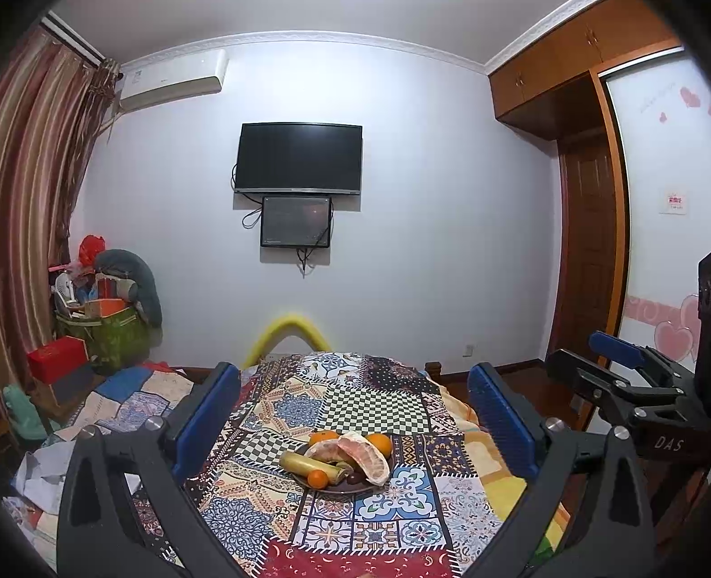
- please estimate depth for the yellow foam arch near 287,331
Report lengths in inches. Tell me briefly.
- The yellow foam arch near 287,331 has a depth from the camera of 64.3 in.
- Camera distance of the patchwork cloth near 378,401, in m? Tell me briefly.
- From the viewpoint of this photo, the patchwork cloth near 378,401 is 0.712 m away.
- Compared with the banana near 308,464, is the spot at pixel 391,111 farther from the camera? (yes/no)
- yes
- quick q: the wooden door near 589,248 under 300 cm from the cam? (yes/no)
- yes
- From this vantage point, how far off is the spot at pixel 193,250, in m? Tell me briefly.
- Measured from the camera, the spot at pixel 193,250 is 1.471 m away.
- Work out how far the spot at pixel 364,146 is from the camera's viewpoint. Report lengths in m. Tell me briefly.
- The spot at pixel 364,146 is at a depth of 1.550 m.
